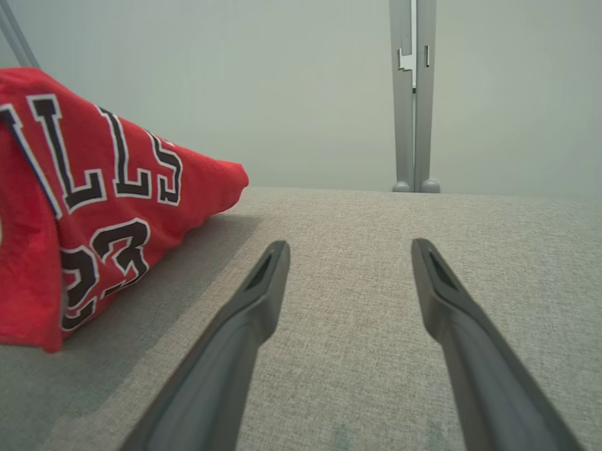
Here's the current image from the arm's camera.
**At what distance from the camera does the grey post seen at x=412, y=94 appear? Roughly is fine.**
53 cm.

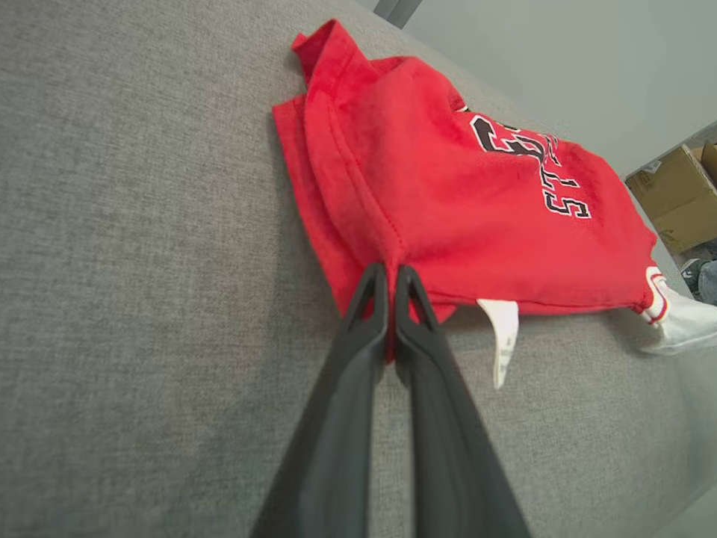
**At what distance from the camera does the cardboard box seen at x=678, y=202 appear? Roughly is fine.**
92 cm.

